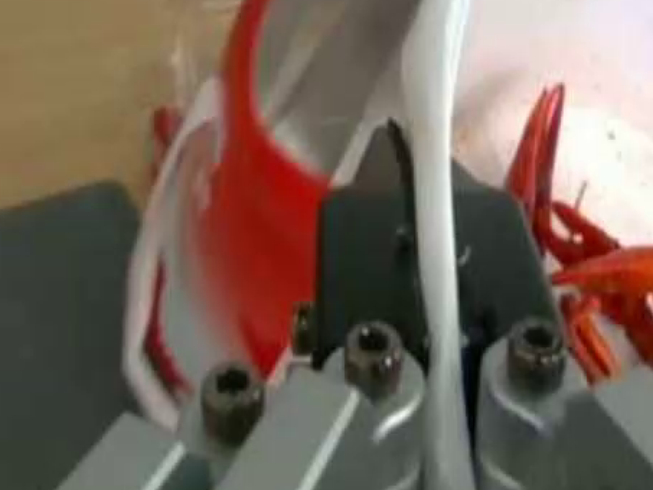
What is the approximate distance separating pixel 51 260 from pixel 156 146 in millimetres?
145

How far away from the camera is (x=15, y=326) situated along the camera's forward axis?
0.507 meters

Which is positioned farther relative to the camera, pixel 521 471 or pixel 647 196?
pixel 647 196

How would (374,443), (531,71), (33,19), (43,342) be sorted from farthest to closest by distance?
(33,19)
(43,342)
(531,71)
(374,443)

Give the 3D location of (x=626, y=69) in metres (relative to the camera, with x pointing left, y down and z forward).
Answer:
(-0.098, -0.043, 0.224)

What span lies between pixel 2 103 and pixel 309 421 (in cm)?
60.4

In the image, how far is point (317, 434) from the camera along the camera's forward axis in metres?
0.082

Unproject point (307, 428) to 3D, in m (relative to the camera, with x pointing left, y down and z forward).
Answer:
(0.002, 0.016, 0.083)

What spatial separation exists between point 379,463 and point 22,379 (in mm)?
451

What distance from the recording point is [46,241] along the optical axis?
55.5 cm

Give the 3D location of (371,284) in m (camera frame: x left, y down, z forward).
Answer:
(-0.007, 0.005, 0.113)

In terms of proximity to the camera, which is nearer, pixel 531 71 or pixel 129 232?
pixel 531 71

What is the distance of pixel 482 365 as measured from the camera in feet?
0.327

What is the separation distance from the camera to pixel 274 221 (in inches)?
11.20

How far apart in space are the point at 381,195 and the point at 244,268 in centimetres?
18.6

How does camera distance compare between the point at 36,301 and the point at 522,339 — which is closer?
the point at 522,339

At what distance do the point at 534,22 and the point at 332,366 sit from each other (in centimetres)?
14.1

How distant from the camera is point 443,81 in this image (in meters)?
0.123

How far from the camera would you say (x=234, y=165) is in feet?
0.976

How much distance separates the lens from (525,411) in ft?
0.308

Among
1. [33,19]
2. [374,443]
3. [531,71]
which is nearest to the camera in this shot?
[374,443]

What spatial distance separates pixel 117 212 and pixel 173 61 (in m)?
0.185

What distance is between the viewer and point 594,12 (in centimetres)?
21.3
